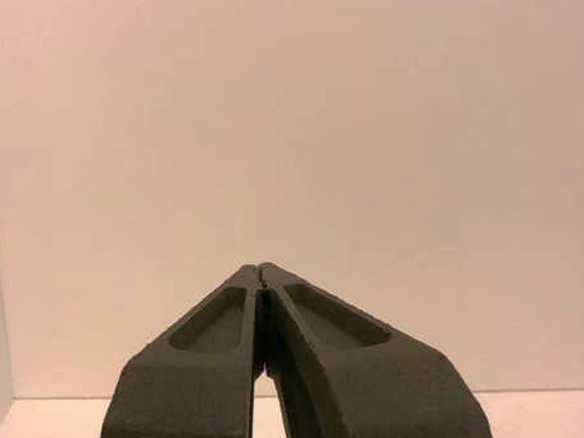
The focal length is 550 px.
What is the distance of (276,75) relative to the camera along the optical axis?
56.1 centimetres

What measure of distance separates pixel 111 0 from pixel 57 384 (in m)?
0.46

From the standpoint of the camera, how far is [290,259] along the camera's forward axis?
0.63 m

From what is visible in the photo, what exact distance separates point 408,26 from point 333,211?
207 millimetres

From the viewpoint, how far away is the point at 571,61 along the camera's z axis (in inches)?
23.27

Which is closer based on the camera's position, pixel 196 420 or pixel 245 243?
pixel 196 420

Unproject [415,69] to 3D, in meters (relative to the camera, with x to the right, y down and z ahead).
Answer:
(0.125, -0.154, 0.574)

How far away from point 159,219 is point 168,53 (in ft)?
0.59

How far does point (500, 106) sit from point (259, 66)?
0.838 feet

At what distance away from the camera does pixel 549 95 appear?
0.60m

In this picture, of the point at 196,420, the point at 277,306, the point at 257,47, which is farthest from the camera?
the point at 257,47

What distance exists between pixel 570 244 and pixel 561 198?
5.9 cm

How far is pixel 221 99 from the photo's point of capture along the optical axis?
56.4 cm

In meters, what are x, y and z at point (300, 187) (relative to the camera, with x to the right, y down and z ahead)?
(0.007, -0.035, 0.605)

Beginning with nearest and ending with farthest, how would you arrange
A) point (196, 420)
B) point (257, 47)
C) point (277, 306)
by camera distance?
point (196, 420) < point (277, 306) < point (257, 47)

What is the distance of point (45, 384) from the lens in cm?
66.4

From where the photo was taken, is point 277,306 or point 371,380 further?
point 277,306

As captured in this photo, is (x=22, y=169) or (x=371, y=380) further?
(x=22, y=169)

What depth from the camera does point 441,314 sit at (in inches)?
26.80

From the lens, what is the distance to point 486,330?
0.70 metres

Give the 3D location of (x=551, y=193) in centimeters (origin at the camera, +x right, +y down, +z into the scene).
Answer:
(28.2, -2.9, 64.1)

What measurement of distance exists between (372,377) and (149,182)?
53.8 centimetres

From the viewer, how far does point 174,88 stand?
55.7cm
